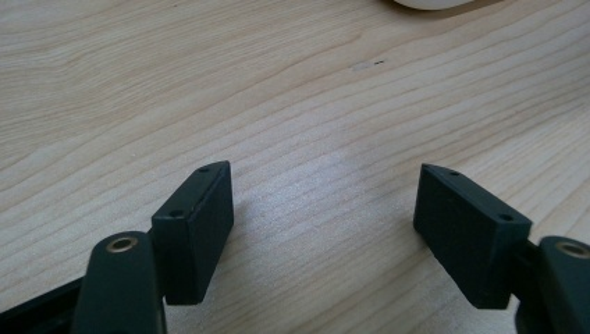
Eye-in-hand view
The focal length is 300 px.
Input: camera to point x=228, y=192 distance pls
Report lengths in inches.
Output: 3.5 inches.
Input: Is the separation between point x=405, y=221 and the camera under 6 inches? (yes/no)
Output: Yes.
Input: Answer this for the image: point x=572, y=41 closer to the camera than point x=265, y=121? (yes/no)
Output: No.
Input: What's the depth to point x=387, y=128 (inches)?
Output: 5.0 inches.
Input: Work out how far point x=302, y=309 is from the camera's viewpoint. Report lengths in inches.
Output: 3.7 inches.
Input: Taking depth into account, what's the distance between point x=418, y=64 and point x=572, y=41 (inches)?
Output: 3.3 inches.
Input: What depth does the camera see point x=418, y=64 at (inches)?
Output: 5.8 inches.
